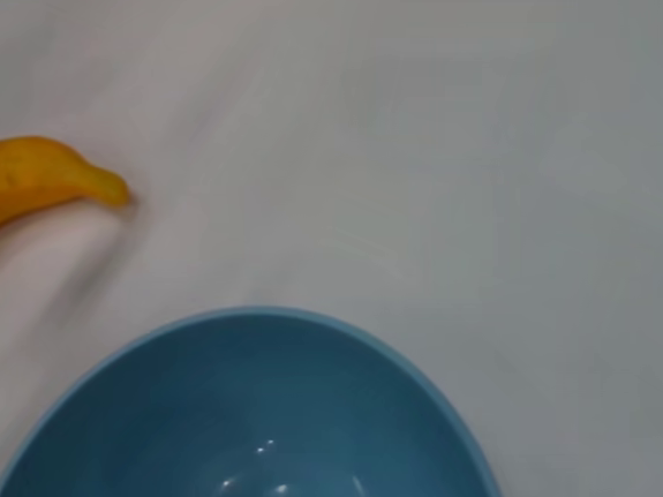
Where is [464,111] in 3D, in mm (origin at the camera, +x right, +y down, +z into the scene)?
(62, -64, 323)

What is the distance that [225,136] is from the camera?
350 millimetres

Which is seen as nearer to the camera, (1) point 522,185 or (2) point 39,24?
(1) point 522,185

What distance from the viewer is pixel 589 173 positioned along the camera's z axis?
0.29 meters

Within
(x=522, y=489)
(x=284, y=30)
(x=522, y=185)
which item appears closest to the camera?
(x=522, y=489)

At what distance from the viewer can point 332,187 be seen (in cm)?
32.1

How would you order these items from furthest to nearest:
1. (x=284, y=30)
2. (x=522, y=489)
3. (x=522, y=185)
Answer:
(x=284, y=30) → (x=522, y=185) → (x=522, y=489)

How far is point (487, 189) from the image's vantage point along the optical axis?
0.987 ft

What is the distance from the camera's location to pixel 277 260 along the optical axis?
0.31 meters

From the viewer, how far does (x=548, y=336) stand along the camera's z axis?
0.27 meters

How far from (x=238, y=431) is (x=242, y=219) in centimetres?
10.5

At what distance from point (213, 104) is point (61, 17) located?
0.14 metres

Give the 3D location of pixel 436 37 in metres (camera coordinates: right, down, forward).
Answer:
(0.053, -0.106, 0.350)

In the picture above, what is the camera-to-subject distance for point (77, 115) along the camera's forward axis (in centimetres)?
38.4

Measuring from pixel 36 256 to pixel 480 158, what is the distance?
21.5cm

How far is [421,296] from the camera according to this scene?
0.29 meters

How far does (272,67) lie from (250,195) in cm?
8.0

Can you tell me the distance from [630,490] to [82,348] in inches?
8.89

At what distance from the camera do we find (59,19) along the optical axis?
432 mm

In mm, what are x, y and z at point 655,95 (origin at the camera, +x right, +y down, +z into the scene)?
(141, -67, 304)

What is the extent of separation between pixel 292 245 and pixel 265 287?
23 mm

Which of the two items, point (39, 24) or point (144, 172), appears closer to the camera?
point (144, 172)

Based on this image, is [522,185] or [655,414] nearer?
[655,414]
